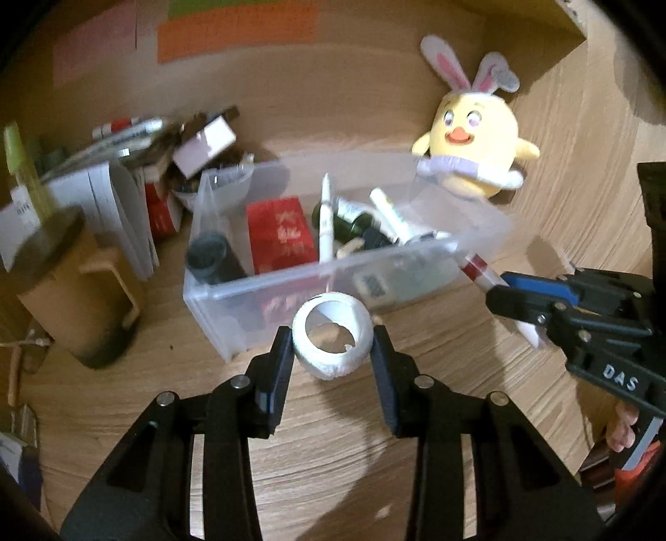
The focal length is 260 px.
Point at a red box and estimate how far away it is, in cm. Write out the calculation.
Pixel: (281, 239)
Endpoints: (249, 239), (308, 227)
Size in the image = sqrt((308 - 249)**2 + (239 - 227)**2) = 60 px
Physical size ~ 5.4 cm
Distance from the camera = focal length * physical size / size in the image = 260 * 5.4 / 60 = 23.4 cm
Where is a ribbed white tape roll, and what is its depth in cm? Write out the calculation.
Pixel: (341, 308)
Endpoints: (293, 341), (372, 329)
Size in the image = sqrt((372 - 293)**2 + (341 - 329)**2) = 80 px
Physical size ~ 3.6 cm
Distance from the camera = focal length * physical size / size in the image = 260 * 3.6 / 80 = 11.7 cm
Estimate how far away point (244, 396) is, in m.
0.07
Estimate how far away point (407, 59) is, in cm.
28.8
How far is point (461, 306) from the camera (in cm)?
21.5
